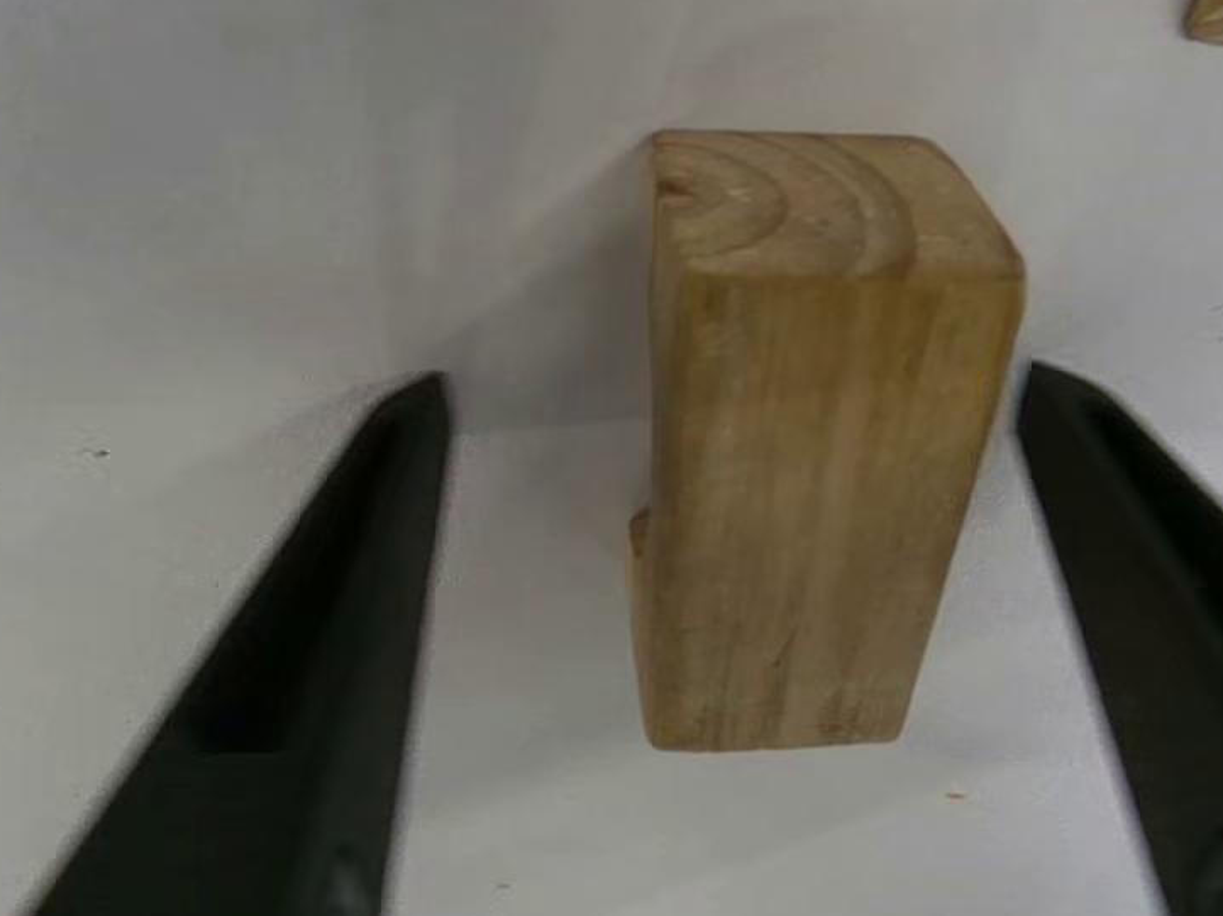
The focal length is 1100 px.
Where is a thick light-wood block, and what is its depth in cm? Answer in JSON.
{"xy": [835, 263], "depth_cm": 8.8}
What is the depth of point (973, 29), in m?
0.10
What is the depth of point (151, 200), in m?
0.11
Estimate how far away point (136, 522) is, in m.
0.13
